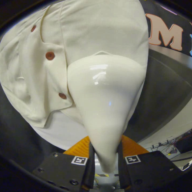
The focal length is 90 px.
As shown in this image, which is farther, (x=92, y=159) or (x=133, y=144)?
(x=133, y=144)

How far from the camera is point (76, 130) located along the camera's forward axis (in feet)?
0.676

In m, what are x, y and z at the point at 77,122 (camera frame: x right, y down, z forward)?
(-0.044, 0.070, 0.188)

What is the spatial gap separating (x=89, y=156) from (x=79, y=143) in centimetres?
3.7

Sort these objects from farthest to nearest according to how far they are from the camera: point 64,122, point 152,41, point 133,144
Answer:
1. point 152,41
2. point 64,122
3. point 133,144

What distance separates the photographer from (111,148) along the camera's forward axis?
0.090 m

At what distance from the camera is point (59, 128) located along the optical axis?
0.710ft

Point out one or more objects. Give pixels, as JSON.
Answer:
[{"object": "cream button-front shirt", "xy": [84, 29]}, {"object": "glossy white cone-shaped garment steamer", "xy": [105, 96]}]

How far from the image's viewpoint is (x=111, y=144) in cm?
9.2

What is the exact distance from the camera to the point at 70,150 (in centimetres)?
8.5

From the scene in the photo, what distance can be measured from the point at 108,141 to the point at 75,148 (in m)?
0.048

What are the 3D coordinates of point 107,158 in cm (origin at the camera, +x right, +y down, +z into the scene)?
(1.2, 10.0, 8.8)

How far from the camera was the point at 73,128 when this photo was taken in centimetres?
20.4

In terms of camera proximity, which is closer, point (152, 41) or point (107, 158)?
point (107, 158)

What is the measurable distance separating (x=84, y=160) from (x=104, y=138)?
1.68 inches

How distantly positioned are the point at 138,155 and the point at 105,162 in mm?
61

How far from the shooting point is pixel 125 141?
10.4 cm

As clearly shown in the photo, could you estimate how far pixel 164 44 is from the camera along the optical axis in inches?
11.94
